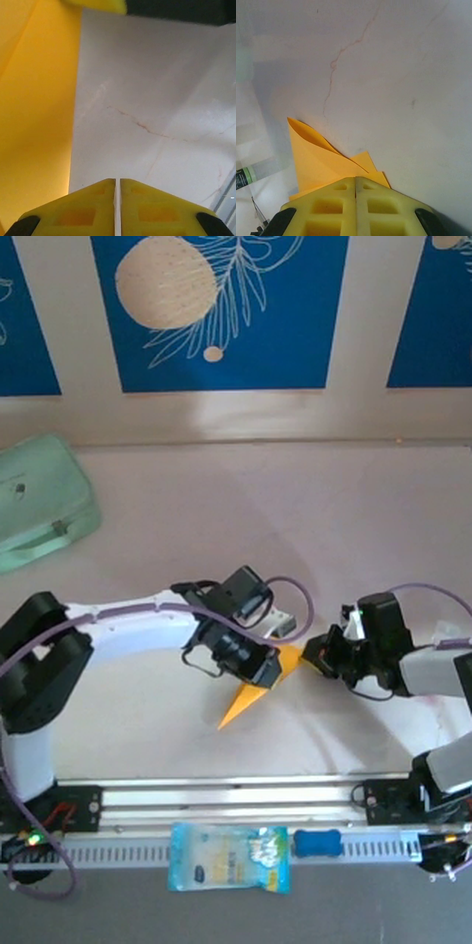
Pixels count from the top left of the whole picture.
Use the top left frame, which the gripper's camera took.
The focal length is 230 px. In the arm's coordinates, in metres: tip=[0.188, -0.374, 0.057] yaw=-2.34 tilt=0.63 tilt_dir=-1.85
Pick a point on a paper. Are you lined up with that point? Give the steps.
Paper: at (13, 111)
Going straight down, the gripper lands at: (79, 158)
Error right in the image ≈ -0.031 m
Error up in the image ≈ 0.032 m
Image right, in the arm's axes = (cos(yaw), sin(yaw)) = (cos(-2.34), sin(-2.34)) = (-0.696, -0.718)
Image up, in the arm's axes = (-sin(yaw), cos(yaw)) = (0.718, -0.696)
Move = error right * image right + error up * image up = -0.031 * (-0.696, -0.718) + 0.032 * (0.718, -0.696) = (0.045, 0.000) m
New position = tip + move = (0.188, -0.374) + (0.045, 0.000) = (0.233, -0.374) m
Length of the move = sqrt(0.045^2 + 0.000^2) = 0.045 m
Lined up (within 0.02 m)? 0.045 >= 0.02, so no
